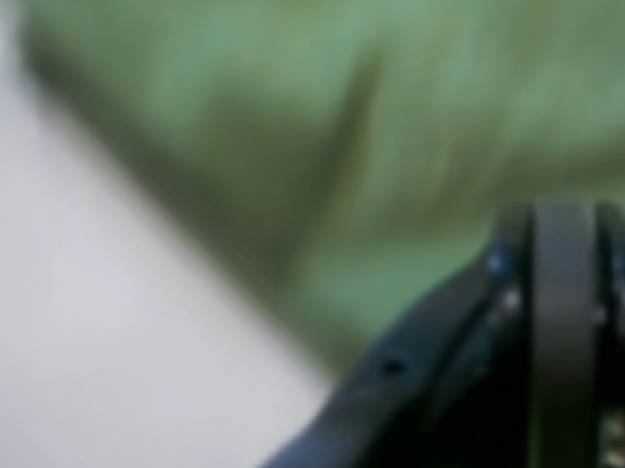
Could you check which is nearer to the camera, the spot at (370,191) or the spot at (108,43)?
I'd say the spot at (370,191).
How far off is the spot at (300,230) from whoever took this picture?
About 187 millimetres.
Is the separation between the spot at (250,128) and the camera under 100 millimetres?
no
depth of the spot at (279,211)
About 190 millimetres from the camera.
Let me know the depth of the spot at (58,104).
Close to 213 millimetres.
